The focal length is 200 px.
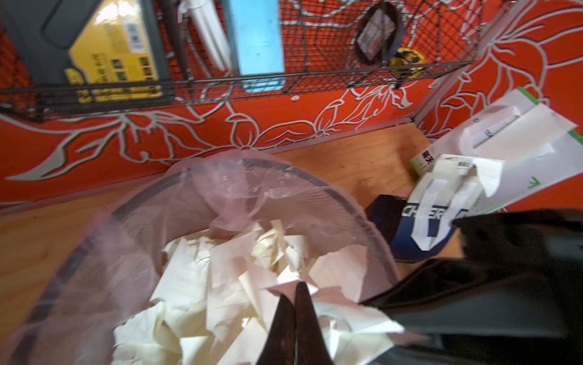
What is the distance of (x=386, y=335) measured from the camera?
94mm

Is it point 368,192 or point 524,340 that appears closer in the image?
point 524,340

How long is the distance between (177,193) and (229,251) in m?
0.076

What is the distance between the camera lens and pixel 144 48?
16.7 centimetres

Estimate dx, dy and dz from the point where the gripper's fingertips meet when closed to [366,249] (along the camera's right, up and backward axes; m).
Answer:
(0.063, -0.010, -0.085)

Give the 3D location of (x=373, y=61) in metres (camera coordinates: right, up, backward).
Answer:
(0.128, 0.176, -0.336)

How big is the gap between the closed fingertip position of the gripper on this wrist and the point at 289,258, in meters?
0.130

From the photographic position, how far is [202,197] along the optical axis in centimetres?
18.6

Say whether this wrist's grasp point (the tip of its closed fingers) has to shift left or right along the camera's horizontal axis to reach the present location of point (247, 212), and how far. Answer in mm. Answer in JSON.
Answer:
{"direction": "left", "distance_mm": 49}

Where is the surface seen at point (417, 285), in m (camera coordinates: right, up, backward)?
(0.071, -0.059, -0.119)

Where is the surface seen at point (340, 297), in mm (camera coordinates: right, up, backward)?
(22, -56, -102)

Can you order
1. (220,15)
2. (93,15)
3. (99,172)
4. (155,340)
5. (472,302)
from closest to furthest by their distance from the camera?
(472,302) → (93,15) → (155,340) → (220,15) → (99,172)

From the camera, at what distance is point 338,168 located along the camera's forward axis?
572 mm

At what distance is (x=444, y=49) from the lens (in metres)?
0.581

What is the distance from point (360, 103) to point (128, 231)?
23.98 inches

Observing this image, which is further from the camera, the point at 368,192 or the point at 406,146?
the point at 406,146

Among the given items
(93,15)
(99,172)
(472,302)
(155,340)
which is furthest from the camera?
(99,172)

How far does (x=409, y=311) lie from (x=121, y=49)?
0.251 metres

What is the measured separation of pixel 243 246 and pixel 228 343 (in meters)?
0.075

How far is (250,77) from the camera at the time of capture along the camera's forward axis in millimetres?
196

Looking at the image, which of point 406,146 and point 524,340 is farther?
point 406,146

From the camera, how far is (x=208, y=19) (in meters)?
0.190

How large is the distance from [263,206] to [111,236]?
0.371ft

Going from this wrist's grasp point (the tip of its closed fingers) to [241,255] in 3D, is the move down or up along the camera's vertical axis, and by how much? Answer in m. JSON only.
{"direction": "down", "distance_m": 0.024}

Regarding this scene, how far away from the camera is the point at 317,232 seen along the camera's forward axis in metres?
0.220

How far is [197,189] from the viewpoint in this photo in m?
0.178

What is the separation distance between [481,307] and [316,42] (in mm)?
414
